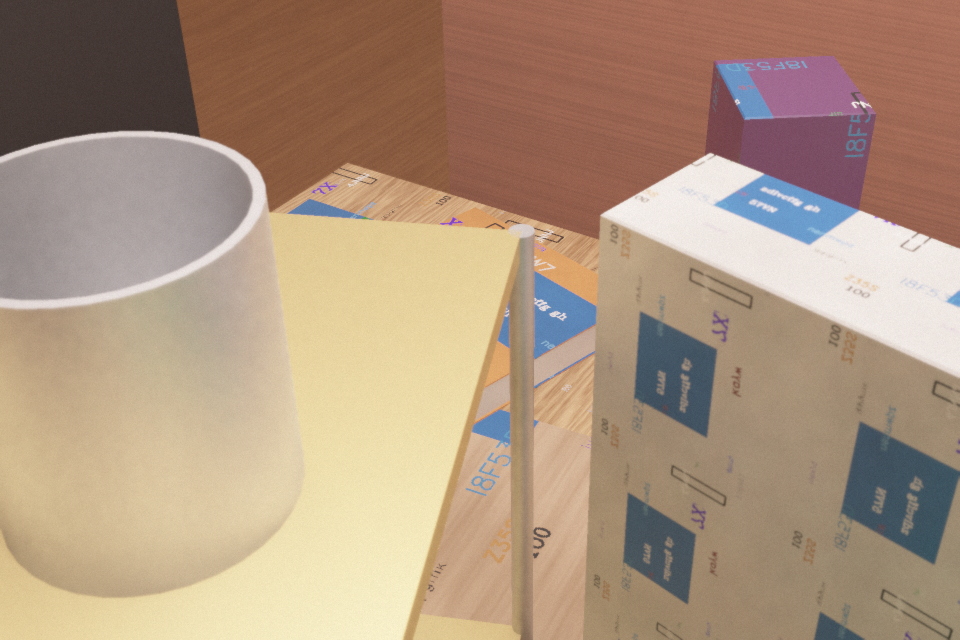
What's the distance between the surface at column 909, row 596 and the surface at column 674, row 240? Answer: 118 mm.
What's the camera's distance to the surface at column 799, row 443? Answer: 335 mm.
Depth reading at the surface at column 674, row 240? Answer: 340 mm.
